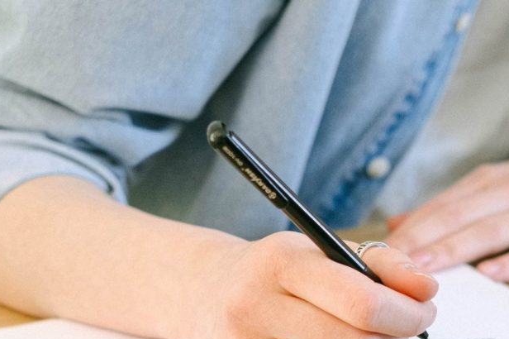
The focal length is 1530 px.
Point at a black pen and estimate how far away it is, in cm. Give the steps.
Location: (286, 198)
Opposite edges: (206, 127), (426, 336)
Size in pixels = √((426 - 206)² + (336 - 127)²) = 303 px
Actual size ≈ 11.1 cm
Depth = focal length × actual size / size in pixels = 1530 × 11.1 / 303 = 56.0 cm
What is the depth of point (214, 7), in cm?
73.6
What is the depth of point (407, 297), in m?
0.572
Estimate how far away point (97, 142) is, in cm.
75.2
